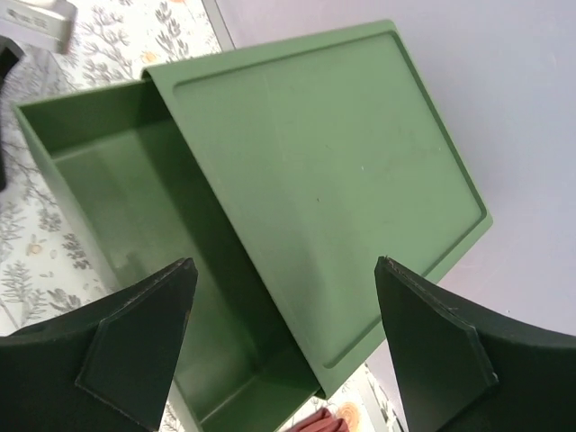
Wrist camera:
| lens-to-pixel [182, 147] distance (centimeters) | 23 |
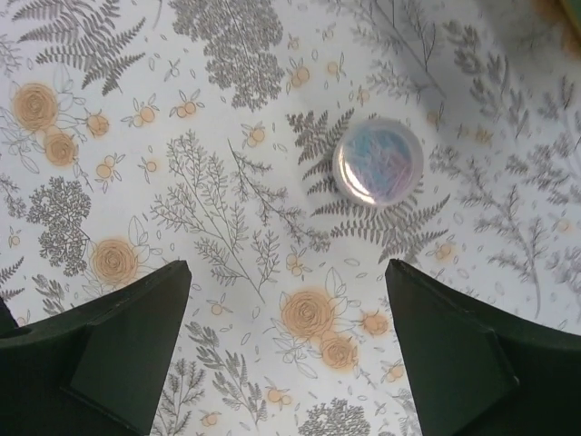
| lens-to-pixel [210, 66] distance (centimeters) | 29 |
